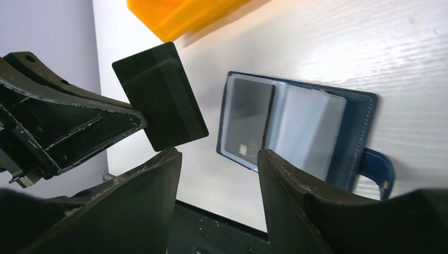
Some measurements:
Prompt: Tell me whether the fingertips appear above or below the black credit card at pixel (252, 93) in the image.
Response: Below.

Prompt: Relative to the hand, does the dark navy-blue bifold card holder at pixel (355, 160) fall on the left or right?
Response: Right.

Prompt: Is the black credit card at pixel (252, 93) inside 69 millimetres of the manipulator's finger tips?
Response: No.

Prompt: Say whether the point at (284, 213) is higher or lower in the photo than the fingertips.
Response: Lower.

